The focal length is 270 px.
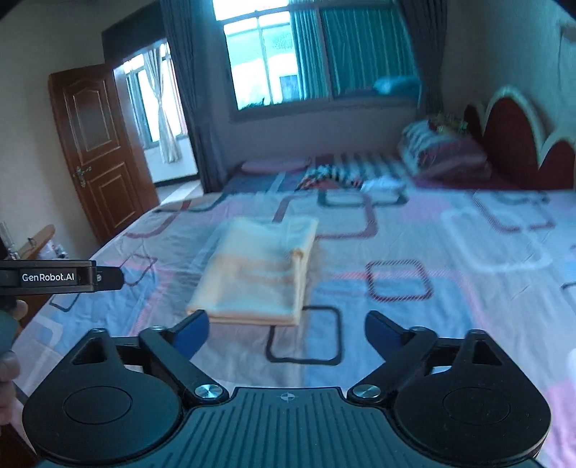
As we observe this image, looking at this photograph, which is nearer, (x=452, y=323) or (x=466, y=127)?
(x=452, y=323)

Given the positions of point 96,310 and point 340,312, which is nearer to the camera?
point 340,312

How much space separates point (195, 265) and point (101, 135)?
2390 millimetres

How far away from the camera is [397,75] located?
189.4cm

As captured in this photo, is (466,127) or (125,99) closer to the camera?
(466,127)

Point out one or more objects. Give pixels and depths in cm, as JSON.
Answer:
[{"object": "folded cream cloth", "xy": [255, 270], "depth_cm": 46.8}]

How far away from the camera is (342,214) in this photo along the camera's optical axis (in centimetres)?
67.4

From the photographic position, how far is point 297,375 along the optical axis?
32.3 centimetres

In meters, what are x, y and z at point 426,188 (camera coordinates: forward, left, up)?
(1.382, -0.797, 0.350)

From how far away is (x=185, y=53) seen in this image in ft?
5.441

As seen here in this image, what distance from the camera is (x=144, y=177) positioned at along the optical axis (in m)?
2.616

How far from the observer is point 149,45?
1.762m

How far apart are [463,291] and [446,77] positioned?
2.177 meters

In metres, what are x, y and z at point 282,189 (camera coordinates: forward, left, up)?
(1.640, 0.032, 0.366)

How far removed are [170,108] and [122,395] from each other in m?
4.494

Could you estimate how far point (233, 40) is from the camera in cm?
185.9

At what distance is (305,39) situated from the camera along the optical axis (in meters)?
1.782

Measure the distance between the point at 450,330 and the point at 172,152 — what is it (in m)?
4.323
